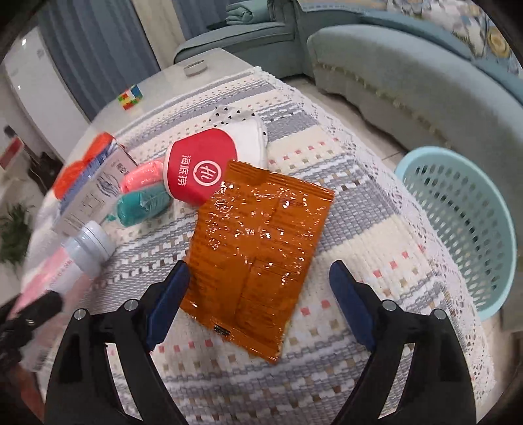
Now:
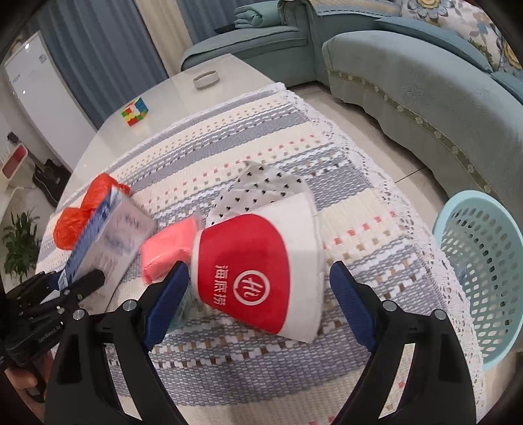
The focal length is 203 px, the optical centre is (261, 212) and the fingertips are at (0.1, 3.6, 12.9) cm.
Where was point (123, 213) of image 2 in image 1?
[117, 160]
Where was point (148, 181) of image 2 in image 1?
[141, 141]
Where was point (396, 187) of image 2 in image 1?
[340, 125]
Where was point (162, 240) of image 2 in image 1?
[143, 170]
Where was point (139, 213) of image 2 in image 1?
[130, 162]
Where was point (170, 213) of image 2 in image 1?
[157, 157]
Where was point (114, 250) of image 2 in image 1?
[104, 192]
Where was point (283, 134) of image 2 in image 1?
[252, 99]
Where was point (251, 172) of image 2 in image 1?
[218, 112]
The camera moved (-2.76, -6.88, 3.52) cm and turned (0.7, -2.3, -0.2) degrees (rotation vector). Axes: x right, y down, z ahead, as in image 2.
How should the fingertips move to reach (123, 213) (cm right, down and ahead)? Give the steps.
In image 1: (117, 160)
Lens distortion: too large to triangulate
Estimated depth ~ 15.1 cm
Right of the camera ~ -12.4 cm
Down from the camera ~ 0.1 cm
Offset = (right, down, depth) - fingertips = (-12.4, 0.1, 15.1) - (0.1, 3.6, 12.9) = (-12.5, -3.5, 2.2) cm
If I closed now, would that point be between the fingertips? no
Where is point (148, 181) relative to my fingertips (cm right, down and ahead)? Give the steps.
In image 1: (141, 141)
Lens distortion: too large to triangulate
Estimated depth ~ 24.7 cm
Right of the camera ~ -15.5 cm
Down from the camera ~ -4.3 cm
Offset = (right, down, depth) - fingertips = (-15.5, -4.3, 24.7) - (0.1, 3.6, 12.9) = (-15.6, -7.9, 11.8) cm
If I closed now, would that point be between the fingertips? no
